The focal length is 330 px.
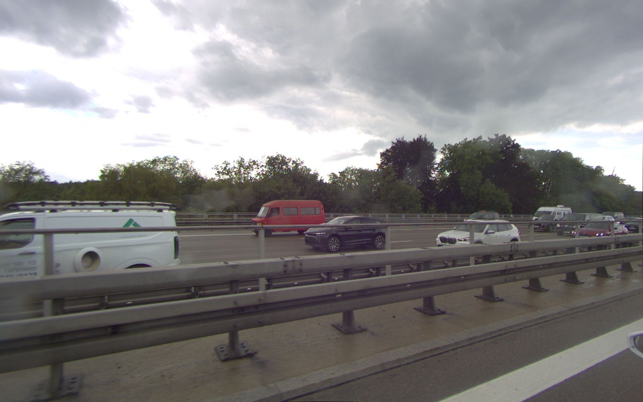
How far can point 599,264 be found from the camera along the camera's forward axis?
724 cm

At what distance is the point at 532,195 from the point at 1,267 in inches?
3519

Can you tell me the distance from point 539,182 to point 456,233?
264 ft

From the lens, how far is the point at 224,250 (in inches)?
575

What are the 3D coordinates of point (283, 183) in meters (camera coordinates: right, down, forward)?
(-5.32, -2.52, 42.95)

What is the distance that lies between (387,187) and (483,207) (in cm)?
1914

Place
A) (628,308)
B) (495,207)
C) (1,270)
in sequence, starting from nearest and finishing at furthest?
1. (628,308)
2. (1,270)
3. (495,207)

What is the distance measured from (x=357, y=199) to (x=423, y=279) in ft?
152

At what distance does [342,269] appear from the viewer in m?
3.71

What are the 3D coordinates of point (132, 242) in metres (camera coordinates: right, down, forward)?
(-4.35, 0.86, 7.47)

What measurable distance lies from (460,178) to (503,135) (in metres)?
15.3

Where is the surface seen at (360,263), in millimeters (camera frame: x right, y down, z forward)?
(424, 670, 3821)

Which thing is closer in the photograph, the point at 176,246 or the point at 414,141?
the point at 176,246

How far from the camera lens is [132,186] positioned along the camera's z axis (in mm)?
42962

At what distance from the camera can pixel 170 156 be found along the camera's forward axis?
7007cm

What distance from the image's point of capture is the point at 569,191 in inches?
2796

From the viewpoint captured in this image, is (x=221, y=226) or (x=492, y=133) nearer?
(x=221, y=226)

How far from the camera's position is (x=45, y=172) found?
64275 millimetres

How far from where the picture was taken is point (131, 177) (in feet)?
135

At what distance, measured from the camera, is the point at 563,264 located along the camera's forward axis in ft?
19.1

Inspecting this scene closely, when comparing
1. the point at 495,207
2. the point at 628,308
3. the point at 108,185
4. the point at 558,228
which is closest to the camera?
the point at 628,308

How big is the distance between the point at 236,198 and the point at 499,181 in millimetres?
52143
